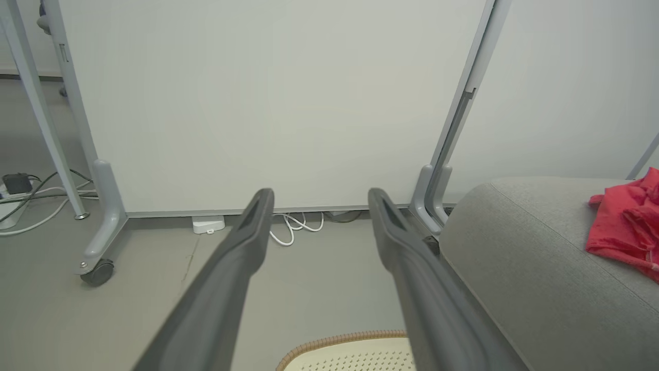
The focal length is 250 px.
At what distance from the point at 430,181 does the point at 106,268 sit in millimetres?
976

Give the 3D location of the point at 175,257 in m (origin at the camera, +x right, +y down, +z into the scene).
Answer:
(-0.425, 0.219, 0.681)

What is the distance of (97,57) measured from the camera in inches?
19.99

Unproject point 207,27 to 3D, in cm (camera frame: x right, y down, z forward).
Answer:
(-26.5, -32.6, 52.9)

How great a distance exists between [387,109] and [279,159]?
34.2cm

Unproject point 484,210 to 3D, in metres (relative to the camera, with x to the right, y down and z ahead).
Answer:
(0.338, 0.071, 0.547)

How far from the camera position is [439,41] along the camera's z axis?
2.143 ft

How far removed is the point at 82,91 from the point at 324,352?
733 mm

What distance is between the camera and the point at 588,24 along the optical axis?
70.2cm

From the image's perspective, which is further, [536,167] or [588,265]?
[536,167]

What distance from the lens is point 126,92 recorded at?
55.4cm

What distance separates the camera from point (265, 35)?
0.561 metres

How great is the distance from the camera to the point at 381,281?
0.701 meters

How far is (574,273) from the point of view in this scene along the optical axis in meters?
0.371

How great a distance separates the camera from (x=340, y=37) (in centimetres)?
59.7

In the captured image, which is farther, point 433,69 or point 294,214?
point 294,214

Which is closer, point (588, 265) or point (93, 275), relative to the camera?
point (588, 265)

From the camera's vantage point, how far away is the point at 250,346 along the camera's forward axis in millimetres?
512

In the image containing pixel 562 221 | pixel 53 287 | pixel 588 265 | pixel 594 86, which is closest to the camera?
pixel 588 265

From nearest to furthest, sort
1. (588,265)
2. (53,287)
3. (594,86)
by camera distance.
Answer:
(588,265) < (53,287) < (594,86)

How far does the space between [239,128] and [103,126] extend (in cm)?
31.4

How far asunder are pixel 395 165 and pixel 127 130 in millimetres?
744

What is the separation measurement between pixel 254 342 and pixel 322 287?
8.15 inches
